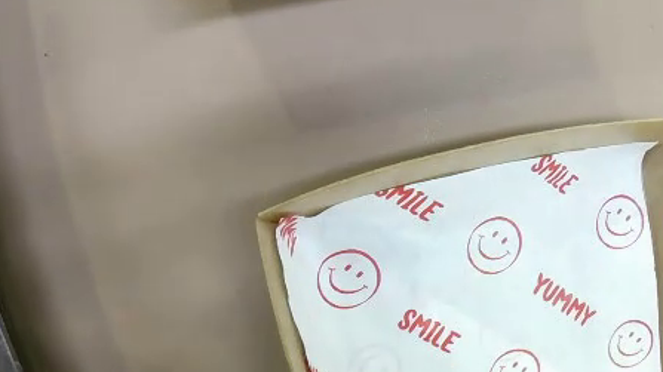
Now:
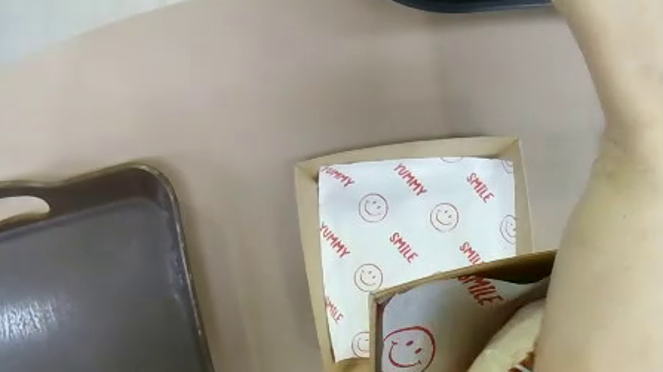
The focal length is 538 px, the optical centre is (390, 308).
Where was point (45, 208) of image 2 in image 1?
out of view
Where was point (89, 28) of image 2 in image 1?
out of view
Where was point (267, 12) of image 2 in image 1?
out of view
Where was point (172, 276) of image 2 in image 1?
out of view
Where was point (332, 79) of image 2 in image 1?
out of view
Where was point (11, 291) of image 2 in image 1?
out of view
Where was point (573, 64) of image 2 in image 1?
out of view
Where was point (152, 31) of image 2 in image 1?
out of view
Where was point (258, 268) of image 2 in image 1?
out of view
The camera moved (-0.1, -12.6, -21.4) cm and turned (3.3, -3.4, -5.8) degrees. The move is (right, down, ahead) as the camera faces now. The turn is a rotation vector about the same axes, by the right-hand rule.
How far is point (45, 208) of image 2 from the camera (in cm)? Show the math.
Match in image 1: out of view, so can't triangulate
Depth by eye ≈ 31.1 cm
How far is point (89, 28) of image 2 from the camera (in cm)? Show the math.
Match in image 1: out of view, so can't triangulate
Depth by eye ≈ 29.0 cm
